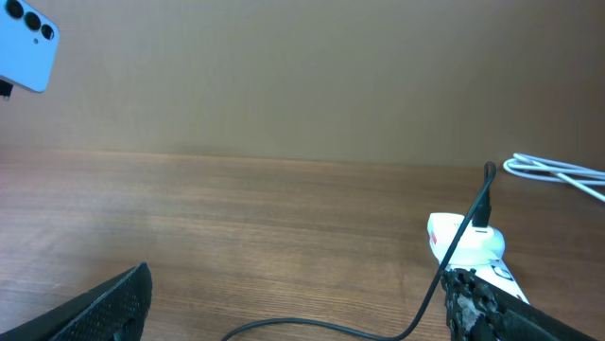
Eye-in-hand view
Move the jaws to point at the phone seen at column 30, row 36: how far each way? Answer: Correction is 23.3cm left and 6.7cm up.
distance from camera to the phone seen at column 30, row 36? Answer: Its depth is about 26.2cm.
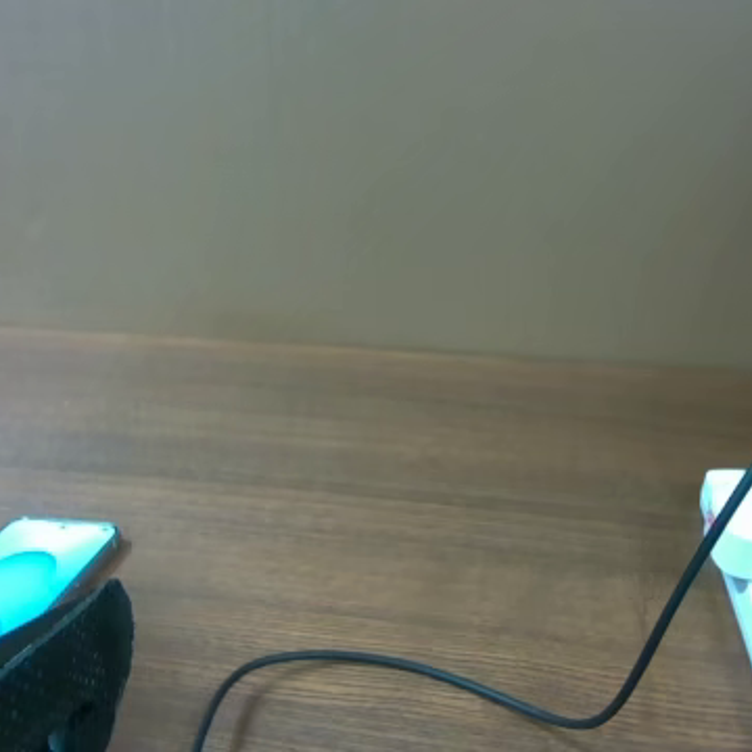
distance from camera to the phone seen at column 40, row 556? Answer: Its depth is about 35.9cm.
